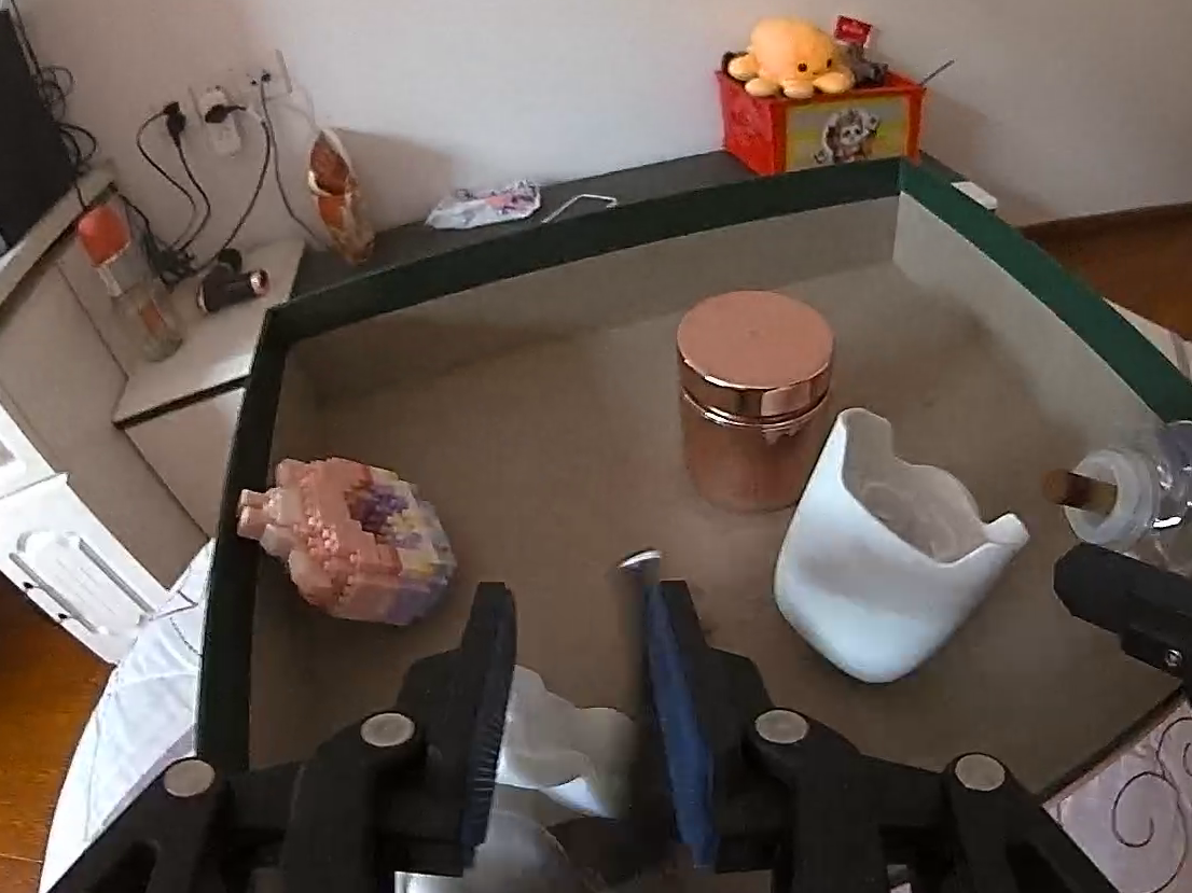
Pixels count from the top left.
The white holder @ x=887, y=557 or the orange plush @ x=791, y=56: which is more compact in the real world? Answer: the white holder
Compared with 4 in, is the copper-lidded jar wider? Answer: no
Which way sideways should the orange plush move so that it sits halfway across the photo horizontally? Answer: left
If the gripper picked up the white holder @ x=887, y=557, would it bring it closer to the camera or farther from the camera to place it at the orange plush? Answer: farther
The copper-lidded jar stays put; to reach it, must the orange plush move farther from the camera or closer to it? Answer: closer
